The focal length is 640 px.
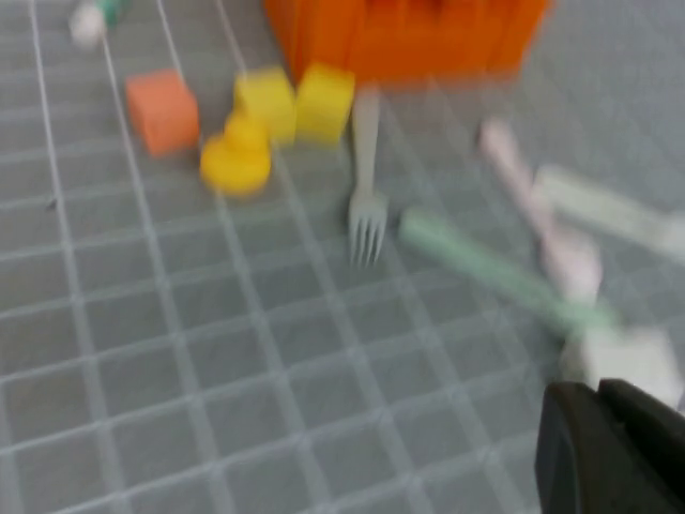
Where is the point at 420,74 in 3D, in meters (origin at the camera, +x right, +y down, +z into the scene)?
(0.061, -0.148, 0.514)

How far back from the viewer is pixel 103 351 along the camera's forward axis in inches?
14.40

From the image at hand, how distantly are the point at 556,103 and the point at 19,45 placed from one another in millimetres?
432

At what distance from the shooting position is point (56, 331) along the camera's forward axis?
0.369 metres

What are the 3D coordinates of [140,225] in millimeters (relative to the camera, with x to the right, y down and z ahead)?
(-132, -22, 419)

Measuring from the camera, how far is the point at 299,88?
49.7 cm

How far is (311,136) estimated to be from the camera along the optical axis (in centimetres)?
46.9

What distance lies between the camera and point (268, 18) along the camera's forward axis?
55.9 cm

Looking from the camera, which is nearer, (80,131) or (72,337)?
(72,337)

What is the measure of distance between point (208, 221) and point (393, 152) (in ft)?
0.495

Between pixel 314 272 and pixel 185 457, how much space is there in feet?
0.455

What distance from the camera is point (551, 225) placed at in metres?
0.455

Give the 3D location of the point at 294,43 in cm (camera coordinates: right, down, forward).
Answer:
(-3.7, -16.3, 48.5)

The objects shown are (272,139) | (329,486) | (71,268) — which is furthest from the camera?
(272,139)

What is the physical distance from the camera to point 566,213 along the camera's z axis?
1.528 ft

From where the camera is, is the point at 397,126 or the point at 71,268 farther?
the point at 397,126

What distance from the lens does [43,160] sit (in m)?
0.439

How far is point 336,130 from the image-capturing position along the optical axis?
0.462m

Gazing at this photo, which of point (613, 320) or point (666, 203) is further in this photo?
point (666, 203)

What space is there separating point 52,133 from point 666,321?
1.434ft

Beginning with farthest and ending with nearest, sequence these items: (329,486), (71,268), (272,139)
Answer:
(272,139) → (71,268) → (329,486)

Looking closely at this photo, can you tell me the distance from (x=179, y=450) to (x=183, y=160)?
8.14 inches

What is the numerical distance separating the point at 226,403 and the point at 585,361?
0.673ft
